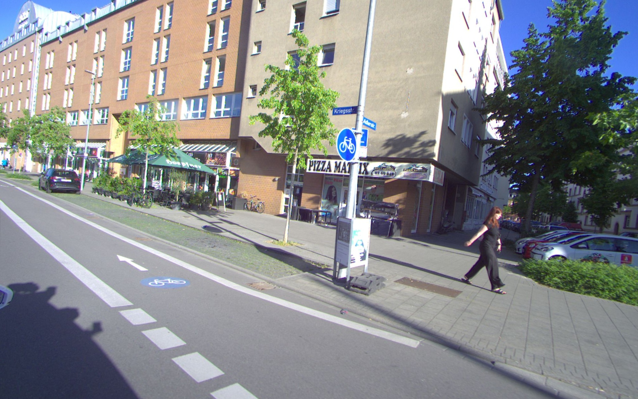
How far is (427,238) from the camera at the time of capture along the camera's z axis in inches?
716

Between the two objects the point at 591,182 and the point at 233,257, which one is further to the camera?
the point at 591,182

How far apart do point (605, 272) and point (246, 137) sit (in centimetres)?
1902

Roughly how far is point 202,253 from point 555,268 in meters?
9.28

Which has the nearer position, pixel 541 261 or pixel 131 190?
pixel 541 261

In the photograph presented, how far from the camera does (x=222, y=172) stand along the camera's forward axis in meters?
25.2

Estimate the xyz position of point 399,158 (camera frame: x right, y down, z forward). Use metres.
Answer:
(3.79, -2.28, 15.67)

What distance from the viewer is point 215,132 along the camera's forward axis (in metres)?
24.3

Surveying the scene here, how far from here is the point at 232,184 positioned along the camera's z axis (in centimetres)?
3056

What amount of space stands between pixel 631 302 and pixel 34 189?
3236 cm

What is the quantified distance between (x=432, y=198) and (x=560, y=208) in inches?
2660

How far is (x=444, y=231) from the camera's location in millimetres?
21734

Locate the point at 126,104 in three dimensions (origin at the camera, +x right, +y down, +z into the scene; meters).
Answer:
(-18.98, -9.82, 32.14)

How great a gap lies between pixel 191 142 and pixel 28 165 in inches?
1542

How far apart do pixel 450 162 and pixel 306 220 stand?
881 cm

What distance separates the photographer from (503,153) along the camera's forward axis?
18.6 meters

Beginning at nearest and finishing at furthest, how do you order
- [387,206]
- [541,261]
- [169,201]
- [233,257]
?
[233,257] < [541,261] < [387,206] < [169,201]

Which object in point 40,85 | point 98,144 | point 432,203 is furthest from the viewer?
point 40,85

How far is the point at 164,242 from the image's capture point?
376 inches

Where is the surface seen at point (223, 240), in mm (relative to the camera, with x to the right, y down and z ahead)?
(-3198, 1026, 10761)

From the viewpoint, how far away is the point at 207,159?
2395 cm

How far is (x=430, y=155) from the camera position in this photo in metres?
14.8

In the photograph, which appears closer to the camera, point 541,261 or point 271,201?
point 541,261
